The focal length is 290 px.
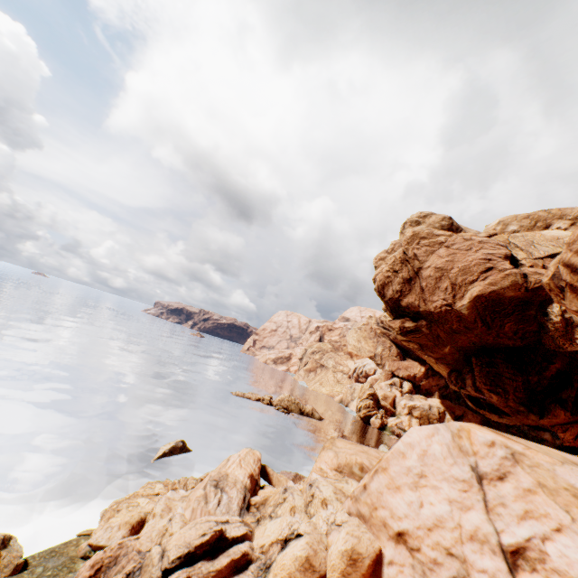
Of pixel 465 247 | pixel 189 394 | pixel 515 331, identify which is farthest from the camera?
pixel 189 394

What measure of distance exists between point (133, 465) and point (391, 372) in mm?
64253

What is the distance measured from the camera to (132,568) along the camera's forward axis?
10.0 m

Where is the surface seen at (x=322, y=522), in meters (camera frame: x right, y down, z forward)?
(1.19, 8.23, 10.19)

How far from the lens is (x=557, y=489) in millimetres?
7750

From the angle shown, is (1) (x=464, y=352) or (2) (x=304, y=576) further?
(1) (x=464, y=352)

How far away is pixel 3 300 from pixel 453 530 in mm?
103425

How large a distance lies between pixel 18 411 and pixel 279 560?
1027 inches

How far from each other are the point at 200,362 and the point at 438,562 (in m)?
72.4

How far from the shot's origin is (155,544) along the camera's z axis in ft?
35.8

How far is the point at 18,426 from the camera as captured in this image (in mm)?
21406

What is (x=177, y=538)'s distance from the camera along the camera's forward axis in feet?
31.2

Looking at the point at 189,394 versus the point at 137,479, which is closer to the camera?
the point at 137,479

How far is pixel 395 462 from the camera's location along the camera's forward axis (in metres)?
9.62

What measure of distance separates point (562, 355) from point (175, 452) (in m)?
40.3

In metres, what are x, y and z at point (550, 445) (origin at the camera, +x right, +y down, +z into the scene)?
(52.58, 31.51, 58.12)

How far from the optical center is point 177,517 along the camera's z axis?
1123 centimetres

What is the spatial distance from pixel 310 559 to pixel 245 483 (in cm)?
486

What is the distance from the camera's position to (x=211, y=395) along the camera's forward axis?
153 feet

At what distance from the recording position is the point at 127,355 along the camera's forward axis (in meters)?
56.3

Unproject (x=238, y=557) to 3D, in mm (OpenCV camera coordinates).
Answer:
(-1626, 8716, 9375)

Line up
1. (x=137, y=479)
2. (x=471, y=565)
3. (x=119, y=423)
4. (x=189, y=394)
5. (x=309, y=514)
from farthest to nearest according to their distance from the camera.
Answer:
(x=189, y=394)
(x=119, y=423)
(x=137, y=479)
(x=309, y=514)
(x=471, y=565)

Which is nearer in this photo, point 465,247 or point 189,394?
point 465,247
